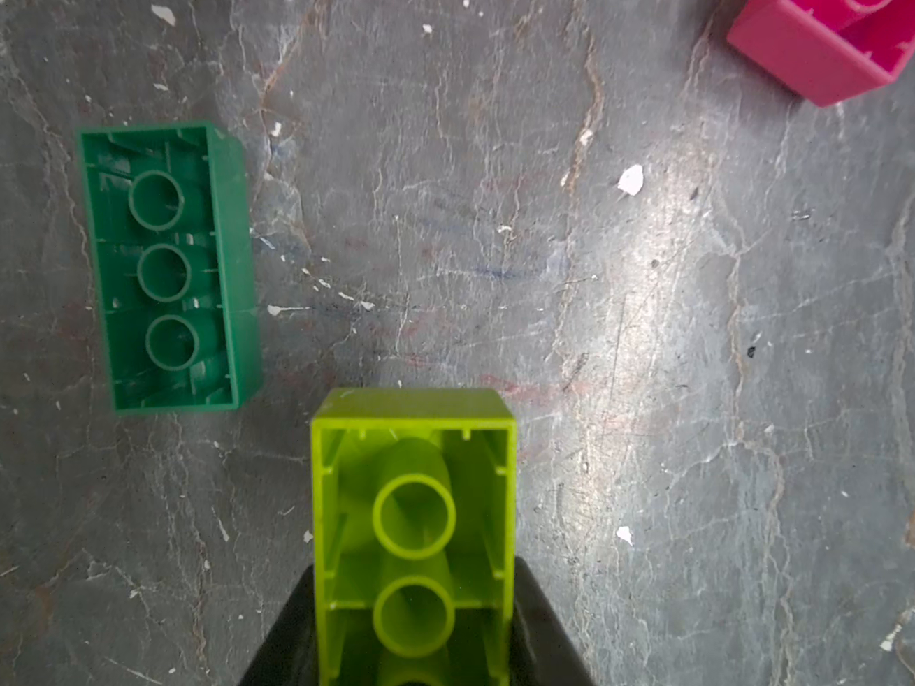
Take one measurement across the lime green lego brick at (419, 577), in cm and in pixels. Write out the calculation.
True size ~ 2.8 cm
Endpoints: (315, 577), (512, 577)
Apparent size = 512 - 315 = 197 px
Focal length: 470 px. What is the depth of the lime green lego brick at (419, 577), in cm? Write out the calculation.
Depth = focal length * true size / apparent size = 470 * 2.8 / 197 = 6.7 cm
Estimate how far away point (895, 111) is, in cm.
12.6
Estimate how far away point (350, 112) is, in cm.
12.7
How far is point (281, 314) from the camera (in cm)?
13.5
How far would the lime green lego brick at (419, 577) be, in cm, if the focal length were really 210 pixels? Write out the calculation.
Depth = focal length * true size / apparent size = 210 * 2.8 / 197 = 3.0 cm
